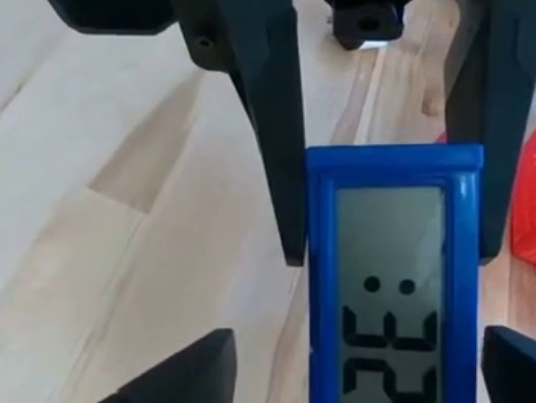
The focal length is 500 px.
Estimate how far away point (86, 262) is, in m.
0.23
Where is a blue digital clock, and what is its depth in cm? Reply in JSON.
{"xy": [392, 192], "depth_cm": 9.9}
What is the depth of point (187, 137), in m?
0.28
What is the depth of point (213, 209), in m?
0.27
